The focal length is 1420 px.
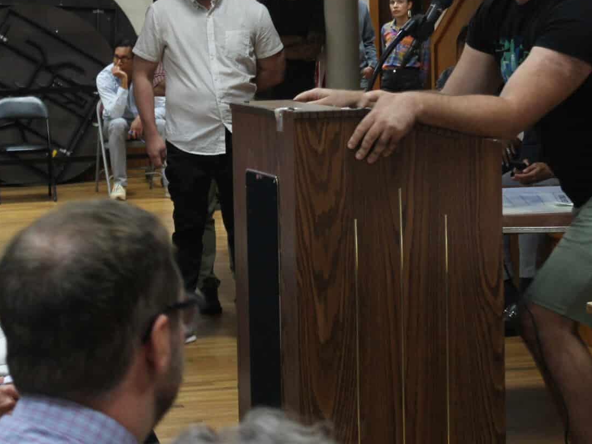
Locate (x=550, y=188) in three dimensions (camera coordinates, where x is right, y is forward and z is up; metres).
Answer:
(0.82, 4.55, 0.11)

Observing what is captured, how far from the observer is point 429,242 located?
106 inches

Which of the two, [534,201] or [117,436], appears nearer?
[117,436]

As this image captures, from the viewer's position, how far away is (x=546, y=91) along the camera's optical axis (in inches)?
113

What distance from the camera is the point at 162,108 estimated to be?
10514mm

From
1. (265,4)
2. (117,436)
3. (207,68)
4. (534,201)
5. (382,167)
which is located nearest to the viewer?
(117,436)

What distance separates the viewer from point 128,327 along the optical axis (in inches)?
57.1

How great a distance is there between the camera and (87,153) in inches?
477

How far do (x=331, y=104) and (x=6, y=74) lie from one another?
973 centimetres

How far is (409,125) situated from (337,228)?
0.78 ft

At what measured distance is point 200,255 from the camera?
5818mm

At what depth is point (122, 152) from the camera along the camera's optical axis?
1053cm

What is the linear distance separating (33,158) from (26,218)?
2.28m

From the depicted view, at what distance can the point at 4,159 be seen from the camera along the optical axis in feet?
37.5

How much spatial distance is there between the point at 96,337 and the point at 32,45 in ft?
36.1

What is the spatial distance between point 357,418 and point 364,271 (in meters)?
0.28

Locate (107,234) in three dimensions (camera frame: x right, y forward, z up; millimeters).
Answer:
(-194, 1455, -13)

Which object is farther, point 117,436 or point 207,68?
point 207,68

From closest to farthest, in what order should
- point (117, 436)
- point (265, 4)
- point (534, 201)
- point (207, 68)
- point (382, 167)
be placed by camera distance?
point (117, 436) < point (382, 167) < point (534, 201) < point (207, 68) < point (265, 4)

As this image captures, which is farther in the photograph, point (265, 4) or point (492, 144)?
point (265, 4)

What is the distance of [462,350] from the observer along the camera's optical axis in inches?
108

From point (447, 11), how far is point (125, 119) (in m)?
3.79

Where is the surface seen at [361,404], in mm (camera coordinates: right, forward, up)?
(124, 2696, -344)
